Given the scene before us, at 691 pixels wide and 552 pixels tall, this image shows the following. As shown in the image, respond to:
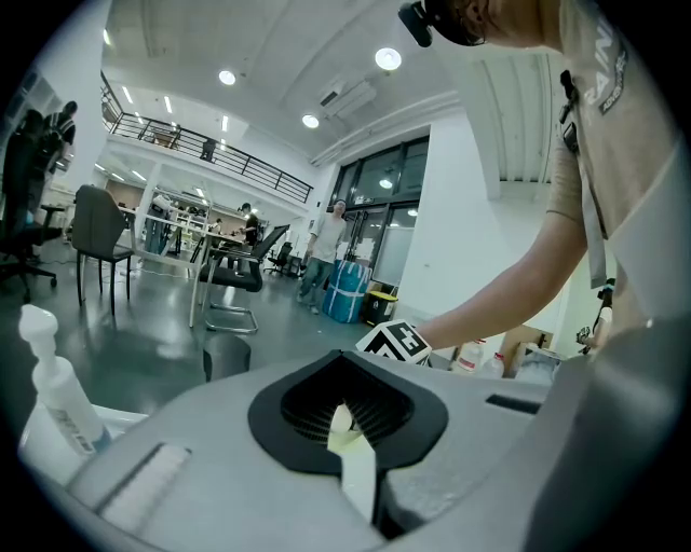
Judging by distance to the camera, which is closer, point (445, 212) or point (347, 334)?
point (347, 334)

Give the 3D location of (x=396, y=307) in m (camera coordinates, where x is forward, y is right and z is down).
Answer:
(2.614, 0.891, 0.583)

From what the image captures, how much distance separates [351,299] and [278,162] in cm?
573.0

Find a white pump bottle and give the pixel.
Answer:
(54, 388)

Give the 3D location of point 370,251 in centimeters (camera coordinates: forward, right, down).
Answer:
(379.9, 64.9, -50.8)

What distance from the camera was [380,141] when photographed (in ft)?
12.424

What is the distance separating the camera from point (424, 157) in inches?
126.67

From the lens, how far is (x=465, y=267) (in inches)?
79.72

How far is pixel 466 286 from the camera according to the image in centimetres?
197.6

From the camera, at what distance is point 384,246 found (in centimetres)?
359.0

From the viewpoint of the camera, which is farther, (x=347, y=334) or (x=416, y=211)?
(x=416, y=211)

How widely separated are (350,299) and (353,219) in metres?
2.837

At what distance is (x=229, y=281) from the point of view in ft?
3.562

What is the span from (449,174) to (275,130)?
19.293 ft

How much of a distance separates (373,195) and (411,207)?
1.328 meters

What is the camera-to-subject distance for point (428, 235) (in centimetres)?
251.5

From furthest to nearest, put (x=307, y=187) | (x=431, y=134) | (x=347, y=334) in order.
(x=307, y=187) → (x=431, y=134) → (x=347, y=334)

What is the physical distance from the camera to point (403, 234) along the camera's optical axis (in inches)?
130.09
